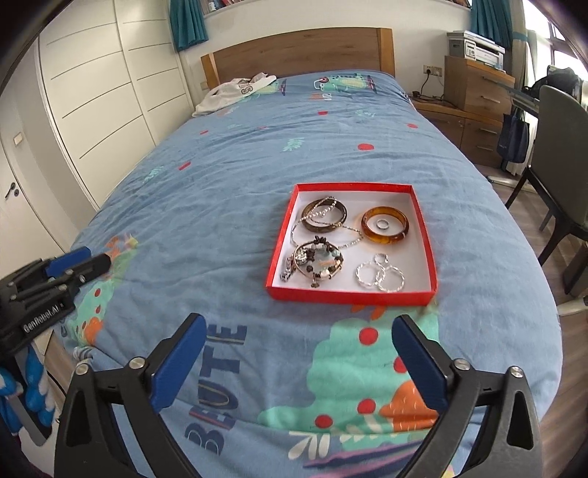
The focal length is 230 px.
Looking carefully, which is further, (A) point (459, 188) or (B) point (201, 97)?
(B) point (201, 97)

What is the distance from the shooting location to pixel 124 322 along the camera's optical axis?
29.4cm

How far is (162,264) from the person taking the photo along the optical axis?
0.368m

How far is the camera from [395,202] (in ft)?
1.194

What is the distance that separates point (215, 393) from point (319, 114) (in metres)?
0.925

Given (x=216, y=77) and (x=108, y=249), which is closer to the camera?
(x=108, y=249)

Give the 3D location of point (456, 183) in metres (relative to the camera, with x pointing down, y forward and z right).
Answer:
(-0.144, 0.383, 0.336)

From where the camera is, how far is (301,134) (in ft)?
2.113

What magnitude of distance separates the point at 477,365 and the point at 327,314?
0.198m

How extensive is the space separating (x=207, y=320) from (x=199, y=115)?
1527 millimetres

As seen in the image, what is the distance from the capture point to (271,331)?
10.06 inches

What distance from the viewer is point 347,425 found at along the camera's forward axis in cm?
18.1

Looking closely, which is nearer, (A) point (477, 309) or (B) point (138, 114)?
(A) point (477, 309)

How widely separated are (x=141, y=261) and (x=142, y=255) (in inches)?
0.79

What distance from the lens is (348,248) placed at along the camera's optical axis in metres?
0.326

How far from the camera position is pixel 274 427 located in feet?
0.631

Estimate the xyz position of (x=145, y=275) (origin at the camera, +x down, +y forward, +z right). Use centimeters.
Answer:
(4.8, 35.8, -29.3)

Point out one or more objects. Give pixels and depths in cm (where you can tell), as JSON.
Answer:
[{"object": "dark brown bangle", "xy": [324, 216]}, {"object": "small silver ring", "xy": [383, 223]}, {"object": "thin silver chain", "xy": [349, 241]}, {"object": "blue bedspread", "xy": [239, 177], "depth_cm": 50.3}, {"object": "red jewelry box", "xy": [352, 296], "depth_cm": 24.9}, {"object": "wooden headboard", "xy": [298, 50]}]
